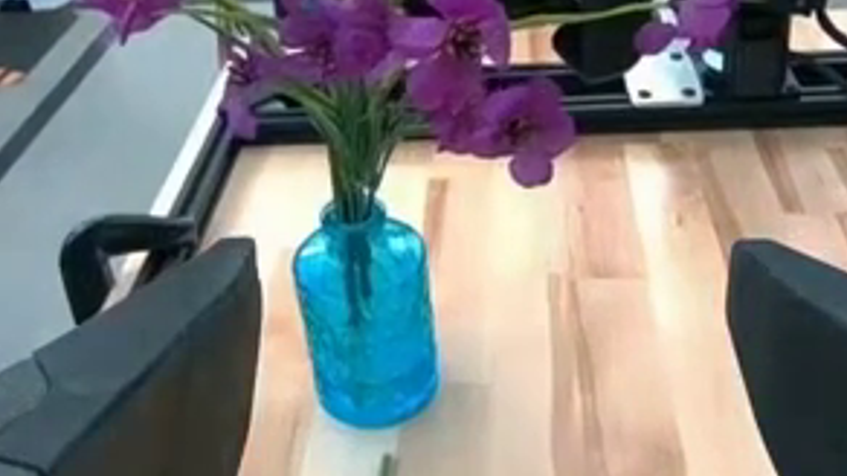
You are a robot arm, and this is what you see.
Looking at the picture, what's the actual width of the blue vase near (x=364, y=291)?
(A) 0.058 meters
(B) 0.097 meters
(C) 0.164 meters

(A) 0.058 meters

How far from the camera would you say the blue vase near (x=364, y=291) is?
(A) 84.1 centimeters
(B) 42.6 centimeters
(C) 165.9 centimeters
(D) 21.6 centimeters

(B) 42.6 centimeters

